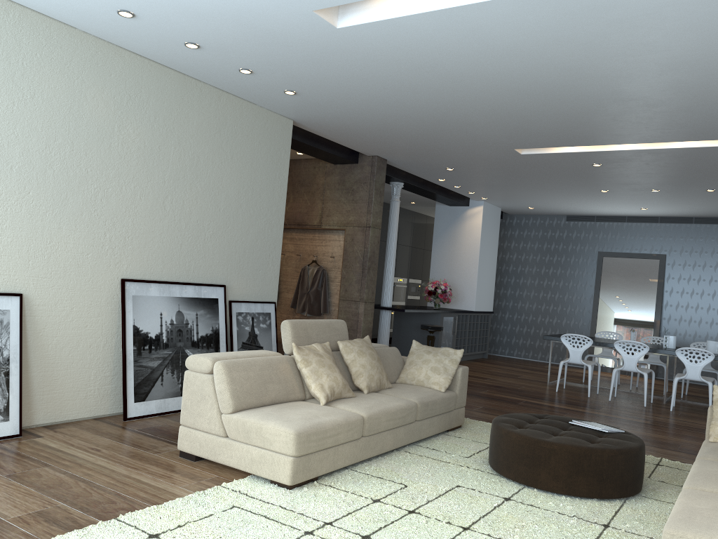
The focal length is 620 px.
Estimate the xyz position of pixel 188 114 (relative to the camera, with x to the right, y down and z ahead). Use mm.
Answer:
(-1546, -1406, 5629)

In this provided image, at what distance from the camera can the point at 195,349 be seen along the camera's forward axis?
225 inches

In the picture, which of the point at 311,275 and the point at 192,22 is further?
the point at 311,275

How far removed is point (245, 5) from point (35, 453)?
3.19 meters

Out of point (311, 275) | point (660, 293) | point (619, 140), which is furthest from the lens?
point (660, 293)

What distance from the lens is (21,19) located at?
434 cm

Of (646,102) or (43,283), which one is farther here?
(646,102)

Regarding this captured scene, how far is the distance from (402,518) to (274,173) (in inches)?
165

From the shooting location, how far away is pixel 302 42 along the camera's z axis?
15.0 ft

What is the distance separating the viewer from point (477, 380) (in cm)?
909

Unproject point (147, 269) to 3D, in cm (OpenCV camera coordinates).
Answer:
(-182, 0, 536)

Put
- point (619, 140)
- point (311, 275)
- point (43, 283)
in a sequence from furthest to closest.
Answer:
point (311, 275), point (619, 140), point (43, 283)

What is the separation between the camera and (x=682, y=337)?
1129cm

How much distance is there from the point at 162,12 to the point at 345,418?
3.02 meters

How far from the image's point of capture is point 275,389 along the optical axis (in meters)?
4.30

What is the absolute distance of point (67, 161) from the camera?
4.69 m

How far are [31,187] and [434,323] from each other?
7.20 meters

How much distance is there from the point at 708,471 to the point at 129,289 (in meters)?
4.34

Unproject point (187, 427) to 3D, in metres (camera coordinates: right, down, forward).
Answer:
(-1.15, 1.06, 4.16)

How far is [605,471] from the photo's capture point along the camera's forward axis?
397cm

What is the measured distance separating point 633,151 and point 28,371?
6333 mm

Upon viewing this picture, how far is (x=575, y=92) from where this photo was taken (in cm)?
514

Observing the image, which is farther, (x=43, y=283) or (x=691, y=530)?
(x=43, y=283)
